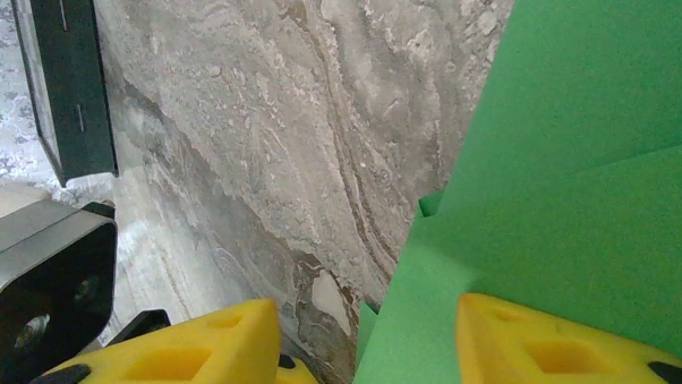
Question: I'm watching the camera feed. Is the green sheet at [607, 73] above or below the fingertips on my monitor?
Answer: Above.

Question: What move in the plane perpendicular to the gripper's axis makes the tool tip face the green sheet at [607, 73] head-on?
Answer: Right by 3.5 cm, then up by 5.4 cm.

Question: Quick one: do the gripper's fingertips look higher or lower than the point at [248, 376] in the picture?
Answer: Higher.

